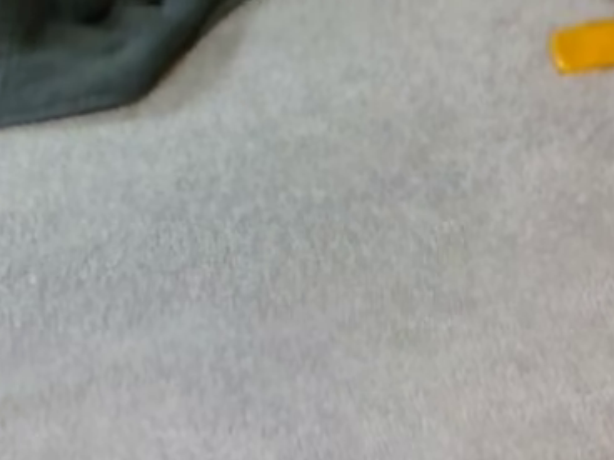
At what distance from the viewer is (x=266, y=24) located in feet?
1.707

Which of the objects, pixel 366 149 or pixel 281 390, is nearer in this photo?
pixel 281 390

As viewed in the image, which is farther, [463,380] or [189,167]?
[189,167]

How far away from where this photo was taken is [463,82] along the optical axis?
0.468 m

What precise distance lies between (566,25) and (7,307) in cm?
28.4

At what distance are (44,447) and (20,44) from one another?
237mm

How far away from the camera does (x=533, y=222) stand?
1.342 ft

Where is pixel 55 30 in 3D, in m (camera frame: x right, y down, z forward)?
(-0.132, -0.105, 0.530)

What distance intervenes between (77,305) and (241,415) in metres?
0.094

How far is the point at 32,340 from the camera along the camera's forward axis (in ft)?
1.364

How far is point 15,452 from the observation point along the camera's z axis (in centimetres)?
38.3

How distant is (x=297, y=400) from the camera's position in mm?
375

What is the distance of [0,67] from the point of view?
523 mm

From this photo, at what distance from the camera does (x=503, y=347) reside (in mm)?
375

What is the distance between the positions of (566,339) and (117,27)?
0.928 ft

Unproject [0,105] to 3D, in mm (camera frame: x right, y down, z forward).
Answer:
(-155, -63, 509)

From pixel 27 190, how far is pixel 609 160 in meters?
0.260

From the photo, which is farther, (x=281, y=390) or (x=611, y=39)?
(x=611, y=39)

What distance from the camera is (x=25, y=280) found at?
437 mm

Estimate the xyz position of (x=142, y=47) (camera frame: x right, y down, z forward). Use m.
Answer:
(-0.083, -0.092, 0.507)

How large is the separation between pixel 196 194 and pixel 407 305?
115mm
